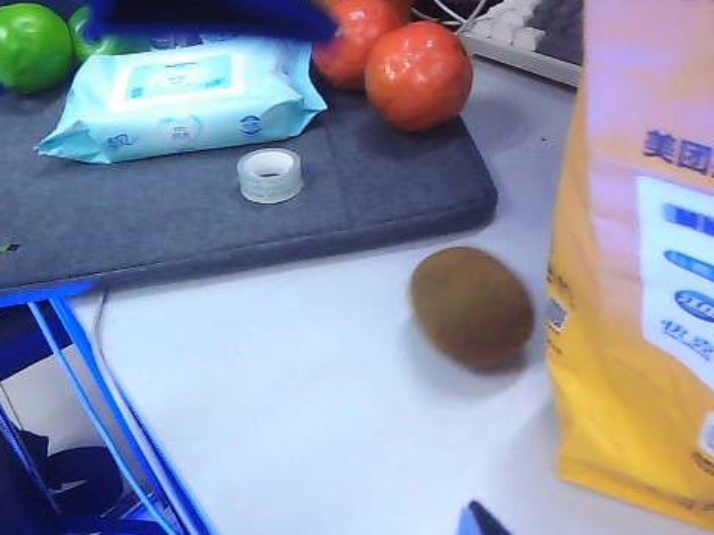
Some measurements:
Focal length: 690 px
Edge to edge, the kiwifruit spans 6.8 cm.
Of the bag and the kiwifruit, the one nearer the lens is the bag.
